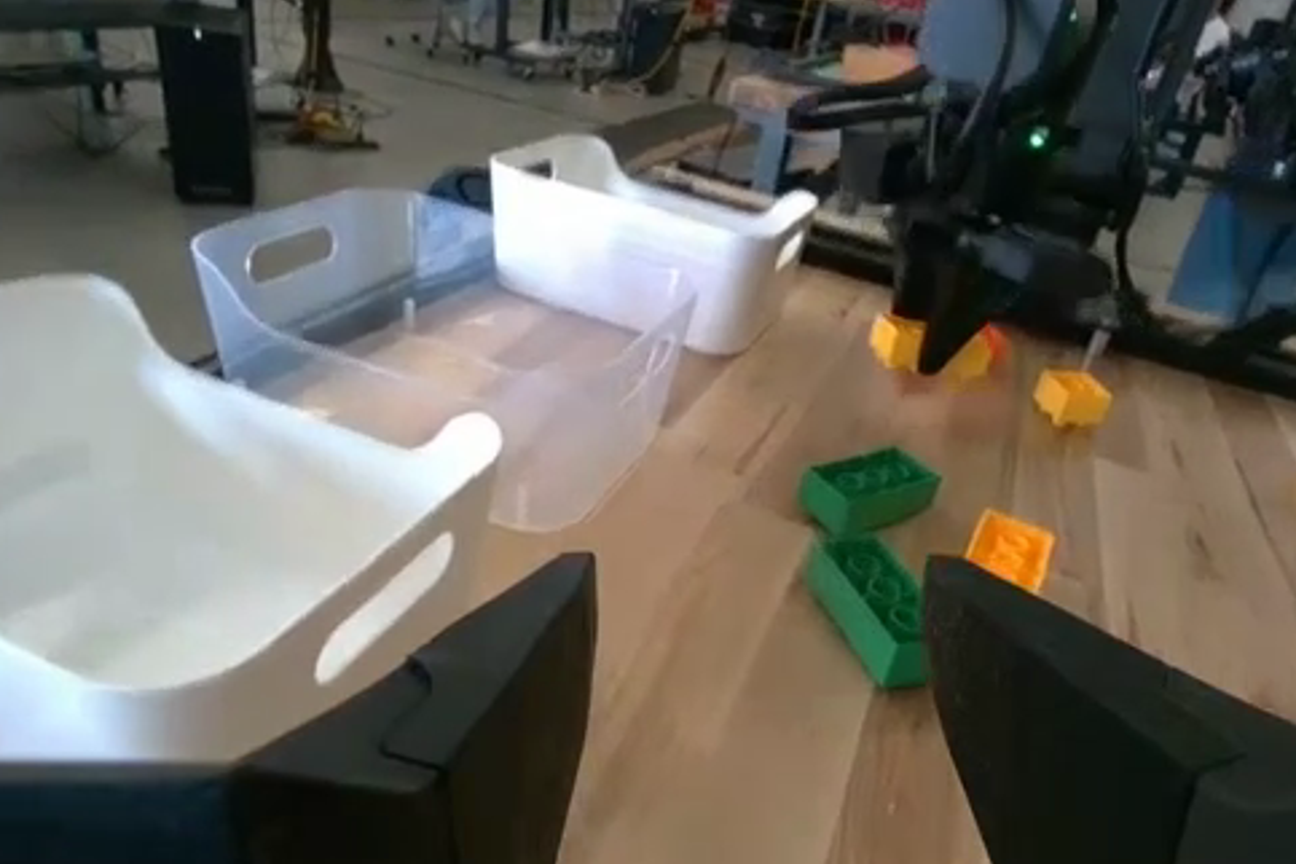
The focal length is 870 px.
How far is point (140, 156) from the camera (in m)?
3.372
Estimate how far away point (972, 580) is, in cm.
9.6
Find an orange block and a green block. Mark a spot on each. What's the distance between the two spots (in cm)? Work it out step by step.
Orange block: pixel (1007, 548), depth ~ 37.3 cm
Green block: pixel (865, 492), depth ~ 40.1 cm
Offset in the image plane ~ 6.0 cm
Depth offset = 40.1 - 37.3 = 2.8 cm
Distance = sqrt(offset in the image plane**2 + depth offset**2) = sqrt(6.0**2 + 2.8**2) = 6.6 cm
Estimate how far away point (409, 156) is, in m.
3.477
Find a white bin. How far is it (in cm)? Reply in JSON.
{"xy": [148, 562], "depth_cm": 30.8}
